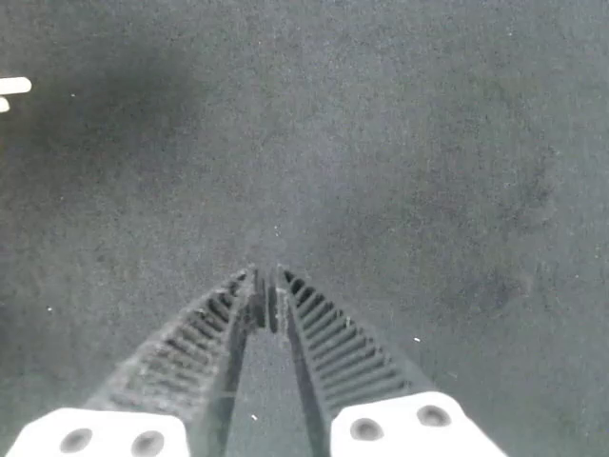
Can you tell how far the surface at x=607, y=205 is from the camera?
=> 8.4 inches
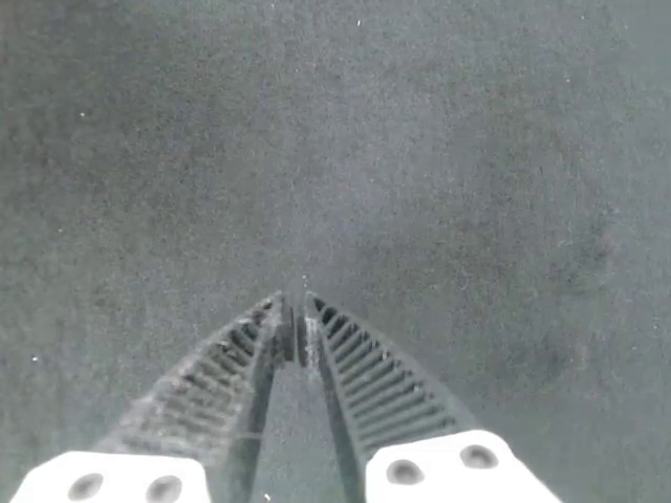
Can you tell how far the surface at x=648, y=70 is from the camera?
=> 8.8 inches
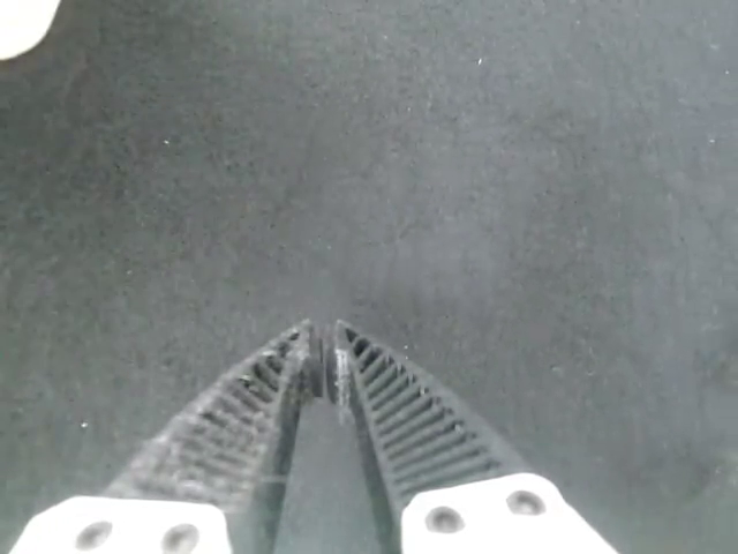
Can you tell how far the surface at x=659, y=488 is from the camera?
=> 6.9 inches
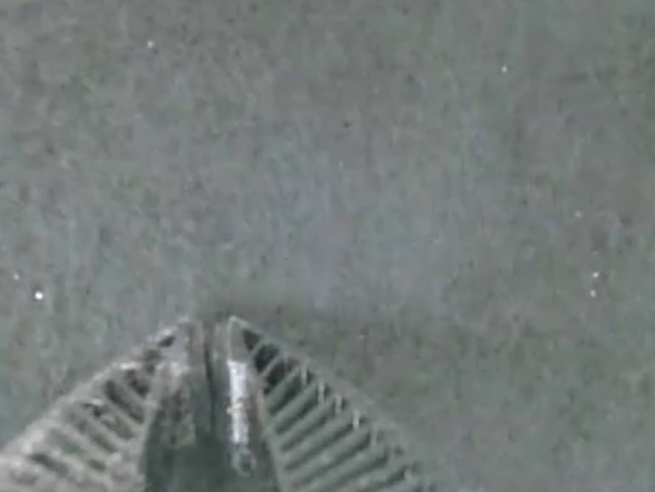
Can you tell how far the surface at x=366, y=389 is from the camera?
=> 5.3 inches
